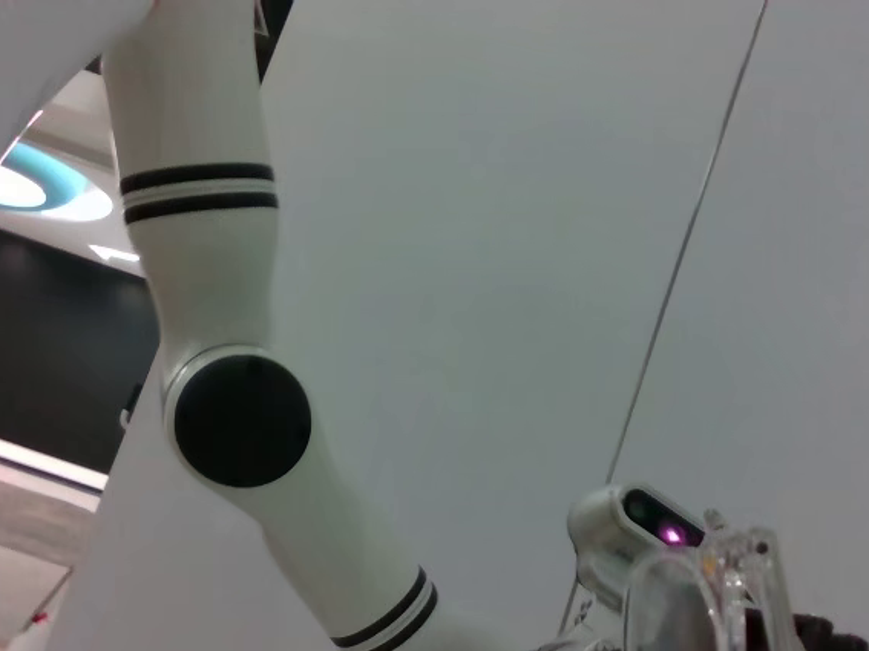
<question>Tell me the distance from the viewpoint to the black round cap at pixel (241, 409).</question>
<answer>About 0.390 metres</answer>
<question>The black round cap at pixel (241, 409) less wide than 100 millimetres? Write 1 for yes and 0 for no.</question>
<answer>1</answer>
